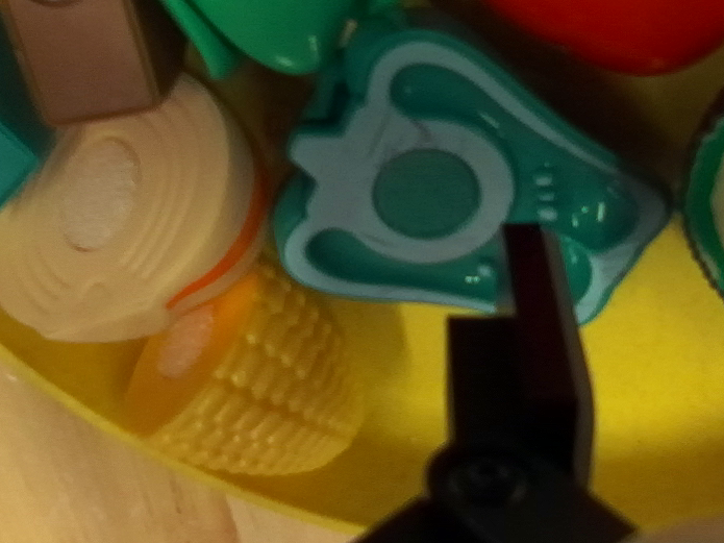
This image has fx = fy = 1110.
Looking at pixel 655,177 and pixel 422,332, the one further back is pixel 422,332.
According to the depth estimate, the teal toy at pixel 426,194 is 6.7 in from the camera.
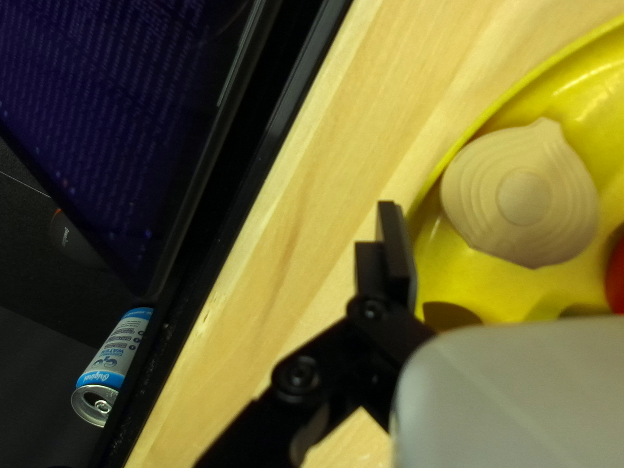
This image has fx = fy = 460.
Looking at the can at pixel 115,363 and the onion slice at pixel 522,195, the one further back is the can.
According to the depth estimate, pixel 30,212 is 19.2 in from the camera.
